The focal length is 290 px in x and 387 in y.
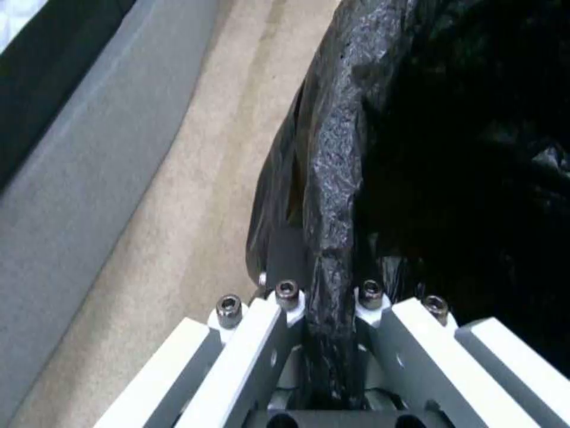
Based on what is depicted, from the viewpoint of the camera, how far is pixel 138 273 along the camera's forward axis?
0.49 m

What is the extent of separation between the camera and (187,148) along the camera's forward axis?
60.9cm

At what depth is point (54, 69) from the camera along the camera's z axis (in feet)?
1.26

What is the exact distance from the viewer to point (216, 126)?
0.63 m

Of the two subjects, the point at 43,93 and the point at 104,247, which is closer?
the point at 43,93

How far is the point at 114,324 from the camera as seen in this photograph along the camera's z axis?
0.45 meters

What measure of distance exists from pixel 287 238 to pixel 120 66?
0.49m

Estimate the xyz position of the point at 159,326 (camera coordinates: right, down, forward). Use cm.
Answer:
(-19.4, 12.3, 44.0)

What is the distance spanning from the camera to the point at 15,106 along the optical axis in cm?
33.8

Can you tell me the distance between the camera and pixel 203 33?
0.74m

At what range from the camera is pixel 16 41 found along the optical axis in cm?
32.1

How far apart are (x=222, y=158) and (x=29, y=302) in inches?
13.41

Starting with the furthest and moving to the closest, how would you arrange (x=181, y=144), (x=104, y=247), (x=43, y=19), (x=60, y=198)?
(x=181, y=144), (x=104, y=247), (x=60, y=198), (x=43, y=19)

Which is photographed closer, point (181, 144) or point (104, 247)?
point (104, 247)

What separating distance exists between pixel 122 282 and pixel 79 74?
249mm

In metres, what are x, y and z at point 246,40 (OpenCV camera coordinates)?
(-0.108, -0.352, 0.771)

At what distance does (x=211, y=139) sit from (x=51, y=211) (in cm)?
29.6

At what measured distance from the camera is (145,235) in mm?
522

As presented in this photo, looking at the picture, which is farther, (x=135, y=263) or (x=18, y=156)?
(x=135, y=263)

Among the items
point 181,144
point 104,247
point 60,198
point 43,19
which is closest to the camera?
point 43,19

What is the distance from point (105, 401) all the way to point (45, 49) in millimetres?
357

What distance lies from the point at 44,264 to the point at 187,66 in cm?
41.8

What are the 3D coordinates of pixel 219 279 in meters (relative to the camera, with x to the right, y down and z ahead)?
(-0.107, 0.073, 0.461)
